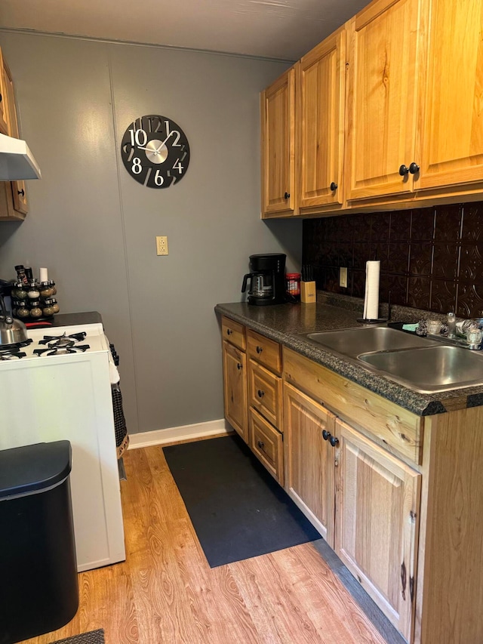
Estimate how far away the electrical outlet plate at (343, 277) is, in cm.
259.6
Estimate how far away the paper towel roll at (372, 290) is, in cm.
215.0
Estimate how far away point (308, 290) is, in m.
2.779
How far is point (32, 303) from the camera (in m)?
2.244
